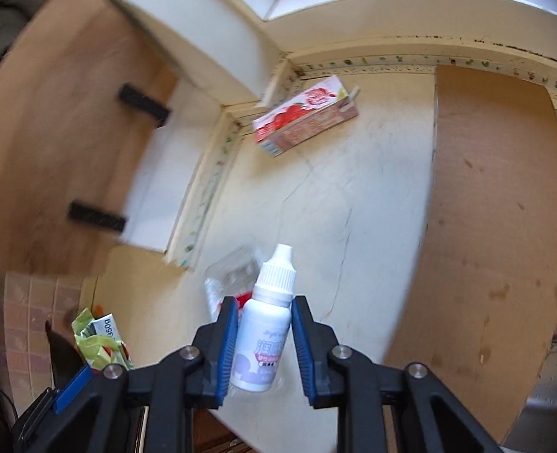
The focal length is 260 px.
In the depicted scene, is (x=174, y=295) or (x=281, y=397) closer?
(x=281, y=397)

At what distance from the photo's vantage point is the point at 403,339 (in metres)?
0.182

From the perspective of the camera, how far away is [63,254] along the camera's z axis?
0.728 feet

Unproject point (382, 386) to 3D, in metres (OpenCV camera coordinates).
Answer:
(0.034, 0.051, 0.066)

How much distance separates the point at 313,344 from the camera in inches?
3.40

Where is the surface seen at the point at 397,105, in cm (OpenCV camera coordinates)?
(13.5, -13.6, 24.2)

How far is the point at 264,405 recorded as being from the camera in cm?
24.4

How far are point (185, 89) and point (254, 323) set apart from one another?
1.232ft

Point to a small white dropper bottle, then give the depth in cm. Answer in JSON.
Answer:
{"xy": [265, 325], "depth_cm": 11.1}

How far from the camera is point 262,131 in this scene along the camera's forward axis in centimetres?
30.3

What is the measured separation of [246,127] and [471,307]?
379mm

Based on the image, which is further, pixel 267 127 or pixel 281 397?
pixel 267 127

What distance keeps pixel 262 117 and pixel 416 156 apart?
19.2 centimetres

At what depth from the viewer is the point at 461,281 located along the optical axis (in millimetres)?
166

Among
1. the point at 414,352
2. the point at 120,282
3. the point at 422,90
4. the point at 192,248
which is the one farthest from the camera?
the point at 120,282

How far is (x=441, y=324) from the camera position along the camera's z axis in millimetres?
166

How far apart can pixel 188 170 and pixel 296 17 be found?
0.946 feet

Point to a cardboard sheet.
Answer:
[489,221]

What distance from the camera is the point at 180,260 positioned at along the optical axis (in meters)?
0.392
